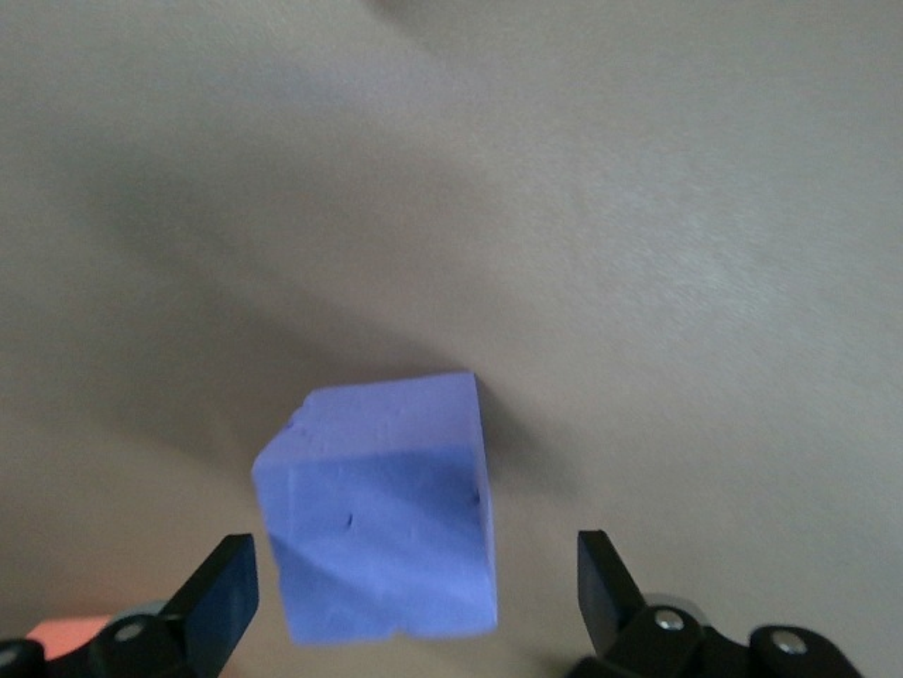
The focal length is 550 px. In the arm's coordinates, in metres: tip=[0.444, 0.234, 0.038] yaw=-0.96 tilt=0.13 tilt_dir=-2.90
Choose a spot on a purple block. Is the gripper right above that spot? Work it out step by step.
Purple block: pixel (383, 516)
Going straight down, the gripper lands at: (419, 540)
Gap right in the image ≈ -0.006 m
Gap up in the image ≈ 0.020 m
Image right, in the arm's axes = (cos(yaw), sin(yaw)) = (cos(-0.96), sin(-0.96)) = (0.574, -0.819)
Image up, in the arm's axes = (-sin(yaw), cos(yaw)) = (0.819, 0.574)
Move = gap right × image right + gap up × image up = -0.006 × (0.574, -0.819) + 0.020 × (0.819, 0.574) = (0.013, 0.016) m
Goal = tip + move = (0.444, 0.234) + (0.013, 0.016) = (0.457, 0.250) m
Length of the move = √(0.013² + 0.016²) = 0.021 m
Lined up (within 0.02 m)? 0.021 ≥ 0.02, so no
